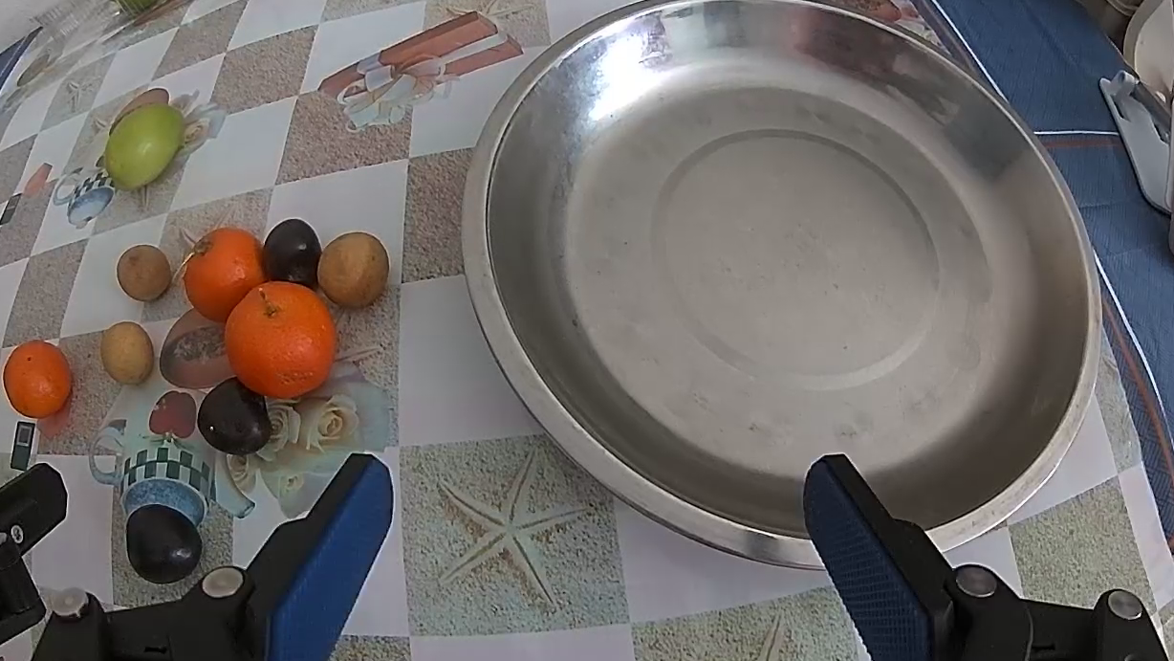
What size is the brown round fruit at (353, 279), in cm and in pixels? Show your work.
True size ~ 2.6 cm
Opposite edges: (353, 231), (353, 308)
Size in the image = 308 - 231 = 77 px
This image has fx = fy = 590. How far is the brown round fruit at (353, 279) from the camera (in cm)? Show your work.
Depth = focal length * true size / size in the image = 590 * 2.6 / 77 = 19.9 cm
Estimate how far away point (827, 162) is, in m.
0.225
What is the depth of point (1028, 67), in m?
0.260
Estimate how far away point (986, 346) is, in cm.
18.2
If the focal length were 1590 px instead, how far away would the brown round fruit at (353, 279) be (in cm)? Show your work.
Depth = focal length * true size / size in the image = 1590 * 2.6 / 77 = 53.7 cm
